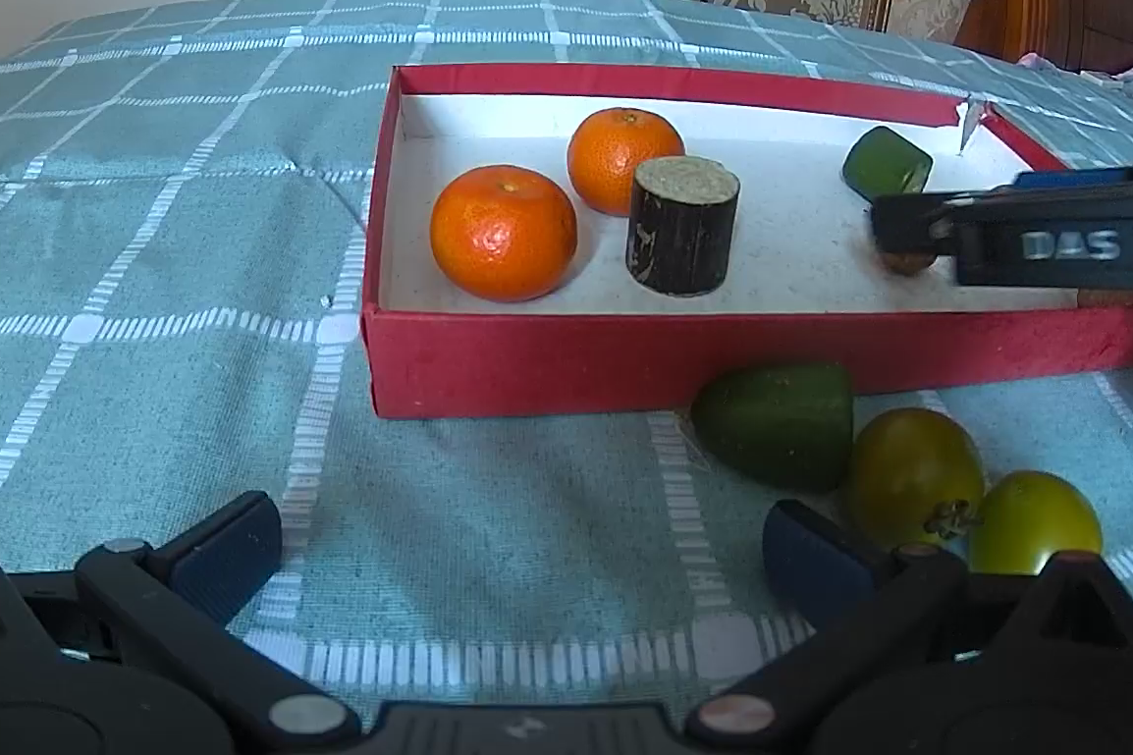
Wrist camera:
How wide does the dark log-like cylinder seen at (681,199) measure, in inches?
That'd be about 1.3 inches.
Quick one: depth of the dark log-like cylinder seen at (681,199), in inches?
8.4 inches, roughly.
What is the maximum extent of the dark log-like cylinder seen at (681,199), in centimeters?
Estimated 4.6 centimeters.
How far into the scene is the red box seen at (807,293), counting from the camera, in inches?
About 9.4 inches.
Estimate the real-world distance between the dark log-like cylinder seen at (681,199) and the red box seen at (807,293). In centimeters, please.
They're about 6.3 centimeters apart.
